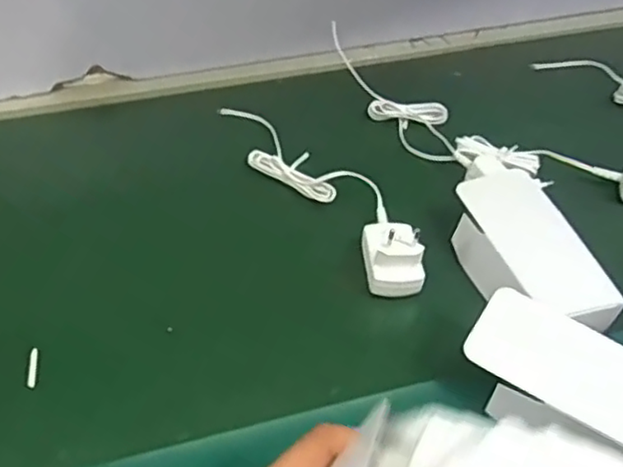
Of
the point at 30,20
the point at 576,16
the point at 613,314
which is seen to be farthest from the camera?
the point at 576,16

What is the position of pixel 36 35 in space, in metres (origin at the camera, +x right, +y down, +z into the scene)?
(-0.270, -0.194, 0.639)

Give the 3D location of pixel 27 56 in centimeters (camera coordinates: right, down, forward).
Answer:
(-28.2, -17.6, 64.8)

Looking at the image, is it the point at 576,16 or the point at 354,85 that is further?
the point at 576,16

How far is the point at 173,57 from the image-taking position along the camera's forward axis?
26.81 inches

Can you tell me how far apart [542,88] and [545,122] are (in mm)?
53

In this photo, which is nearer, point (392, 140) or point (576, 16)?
point (392, 140)

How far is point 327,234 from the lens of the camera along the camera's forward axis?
57.5cm

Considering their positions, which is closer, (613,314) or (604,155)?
(613,314)

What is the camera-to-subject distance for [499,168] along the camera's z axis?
0.551 meters

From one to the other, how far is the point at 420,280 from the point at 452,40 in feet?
1.266

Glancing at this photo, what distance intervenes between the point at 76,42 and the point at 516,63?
47.5 cm

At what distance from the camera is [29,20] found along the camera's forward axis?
24.73 inches

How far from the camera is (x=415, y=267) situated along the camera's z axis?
1.618 ft

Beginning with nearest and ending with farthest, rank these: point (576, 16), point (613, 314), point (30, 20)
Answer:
1. point (613, 314)
2. point (30, 20)
3. point (576, 16)

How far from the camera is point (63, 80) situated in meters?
0.675

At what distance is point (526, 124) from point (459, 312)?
0.274 meters

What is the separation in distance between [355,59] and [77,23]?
29.8 centimetres

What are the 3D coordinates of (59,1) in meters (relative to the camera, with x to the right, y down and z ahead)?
(-0.242, -0.223, 0.626)

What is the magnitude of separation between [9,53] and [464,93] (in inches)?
18.47

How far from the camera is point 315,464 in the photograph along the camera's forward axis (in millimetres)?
313

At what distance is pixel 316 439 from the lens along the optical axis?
1.037 ft

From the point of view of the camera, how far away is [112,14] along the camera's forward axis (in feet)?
2.121
